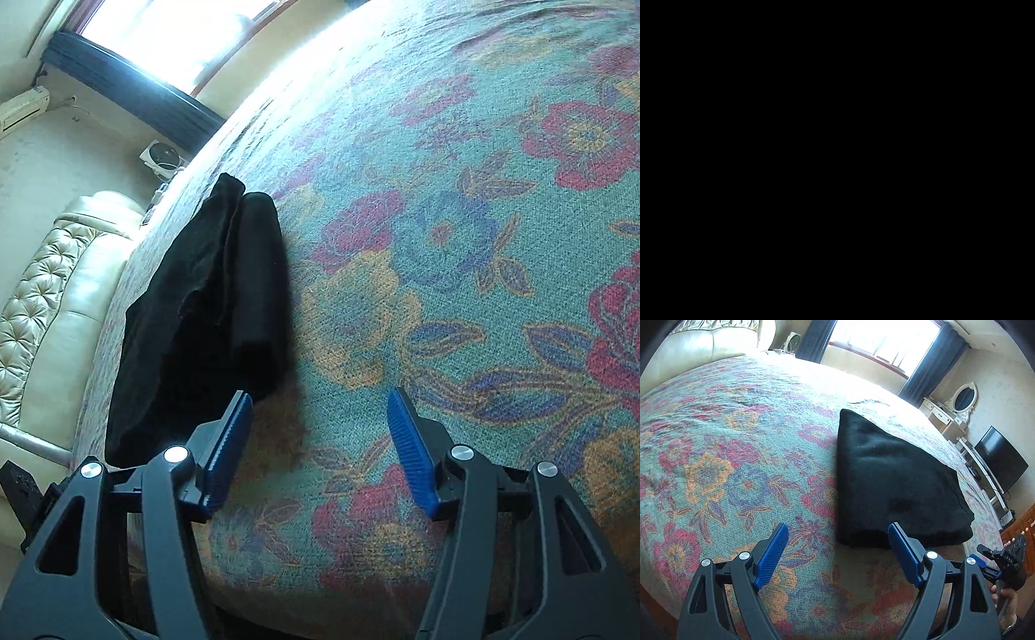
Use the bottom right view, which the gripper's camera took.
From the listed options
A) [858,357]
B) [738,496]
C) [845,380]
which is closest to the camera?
[738,496]

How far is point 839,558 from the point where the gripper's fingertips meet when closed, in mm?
47

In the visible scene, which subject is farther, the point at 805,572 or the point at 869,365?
the point at 869,365

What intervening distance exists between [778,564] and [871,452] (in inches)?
7.90

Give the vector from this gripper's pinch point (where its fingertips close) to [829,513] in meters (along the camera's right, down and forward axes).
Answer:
(-0.009, 0.001, 0.046)

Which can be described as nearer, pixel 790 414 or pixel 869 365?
pixel 790 414

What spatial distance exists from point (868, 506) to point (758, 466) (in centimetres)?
14.7

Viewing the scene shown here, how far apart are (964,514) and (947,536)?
10.1 cm

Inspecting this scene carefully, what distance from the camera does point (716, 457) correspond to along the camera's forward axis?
0.157 metres

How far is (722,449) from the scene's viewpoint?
0.168 meters

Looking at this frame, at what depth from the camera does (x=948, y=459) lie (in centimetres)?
61.3

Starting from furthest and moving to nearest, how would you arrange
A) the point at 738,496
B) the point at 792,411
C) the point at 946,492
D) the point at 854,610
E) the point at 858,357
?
the point at 858,357 → the point at 792,411 → the point at 946,492 → the point at 738,496 → the point at 854,610

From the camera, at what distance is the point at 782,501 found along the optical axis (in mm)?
163

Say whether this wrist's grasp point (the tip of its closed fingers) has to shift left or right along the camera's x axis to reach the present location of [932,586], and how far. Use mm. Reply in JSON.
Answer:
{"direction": "right", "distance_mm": 43}

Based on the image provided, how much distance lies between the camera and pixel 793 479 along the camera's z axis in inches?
7.40

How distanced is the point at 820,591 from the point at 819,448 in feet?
0.686

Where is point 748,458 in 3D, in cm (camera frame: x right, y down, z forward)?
(-12.2, -3.5, 17.9)

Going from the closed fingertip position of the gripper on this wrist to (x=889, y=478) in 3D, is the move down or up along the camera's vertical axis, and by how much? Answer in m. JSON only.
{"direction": "up", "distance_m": 0.043}

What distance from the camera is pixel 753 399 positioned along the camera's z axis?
286 millimetres

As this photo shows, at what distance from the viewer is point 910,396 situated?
2432mm

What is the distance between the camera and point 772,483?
17.2cm

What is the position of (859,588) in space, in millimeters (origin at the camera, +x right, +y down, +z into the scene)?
(23, 111, 130)

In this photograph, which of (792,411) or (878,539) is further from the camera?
(792,411)

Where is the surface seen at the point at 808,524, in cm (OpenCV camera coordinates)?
(-3.2, 4.5, 15.9)

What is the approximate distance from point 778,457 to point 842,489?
0.102m

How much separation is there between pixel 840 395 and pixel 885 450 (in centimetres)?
39.7

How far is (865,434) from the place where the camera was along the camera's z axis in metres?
0.268
